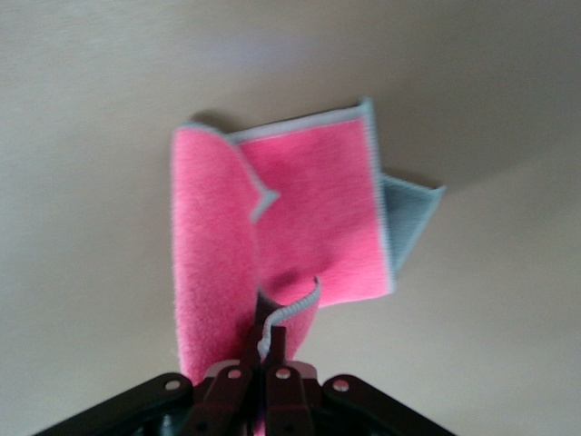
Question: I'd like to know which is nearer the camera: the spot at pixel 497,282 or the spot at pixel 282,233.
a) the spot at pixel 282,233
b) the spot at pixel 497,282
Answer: a)

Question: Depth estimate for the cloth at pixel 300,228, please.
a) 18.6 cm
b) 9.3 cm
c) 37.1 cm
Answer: a)

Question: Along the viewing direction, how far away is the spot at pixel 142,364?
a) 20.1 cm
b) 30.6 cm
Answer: b)

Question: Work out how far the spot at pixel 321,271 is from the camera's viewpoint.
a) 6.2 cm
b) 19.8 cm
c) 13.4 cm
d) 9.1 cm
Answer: b)

